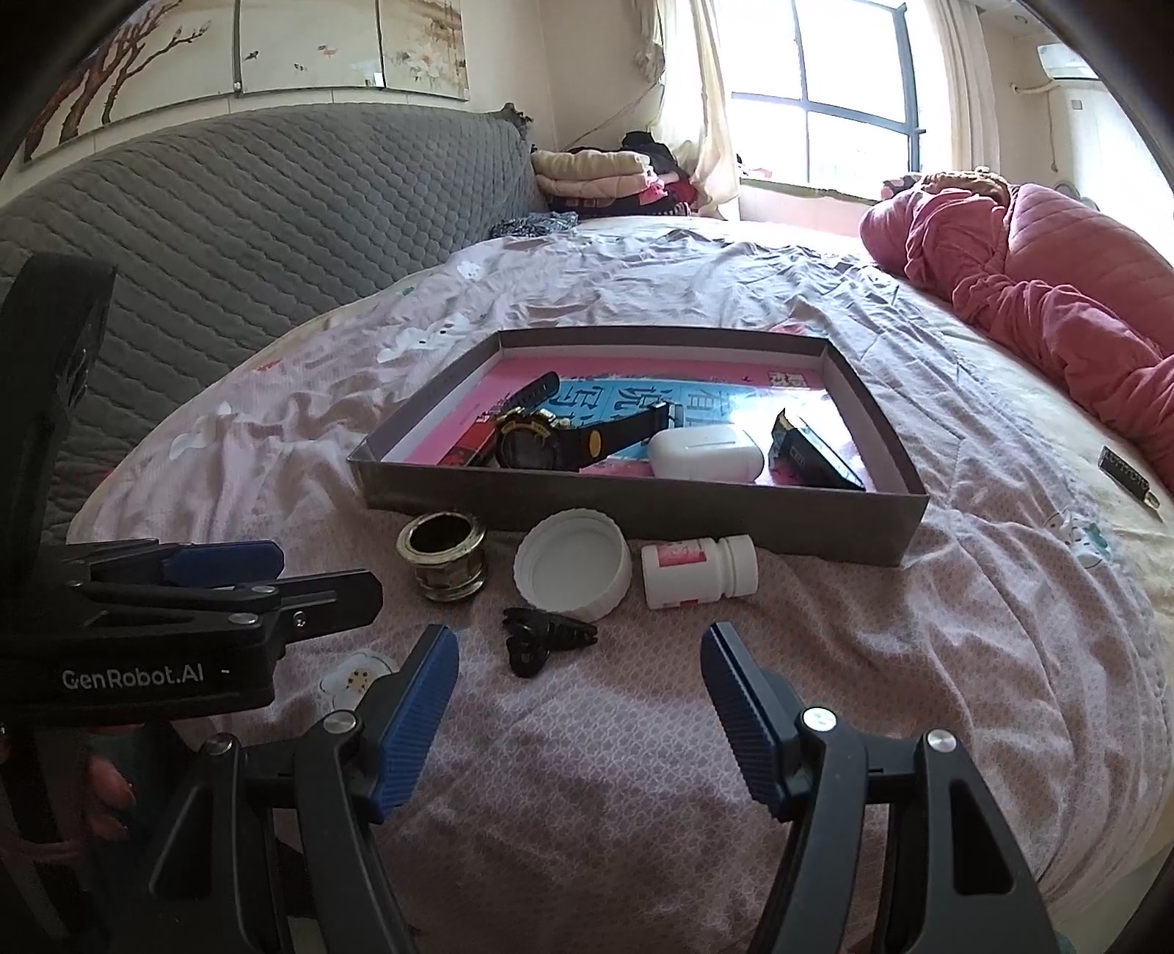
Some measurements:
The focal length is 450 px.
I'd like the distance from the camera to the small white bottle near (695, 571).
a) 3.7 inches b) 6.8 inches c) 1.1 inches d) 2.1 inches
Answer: b)
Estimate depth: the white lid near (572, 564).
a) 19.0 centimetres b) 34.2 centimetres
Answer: a)
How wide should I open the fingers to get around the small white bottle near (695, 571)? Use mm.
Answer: 26 millimetres
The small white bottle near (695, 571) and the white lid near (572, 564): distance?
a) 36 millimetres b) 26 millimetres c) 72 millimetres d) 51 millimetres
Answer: d)
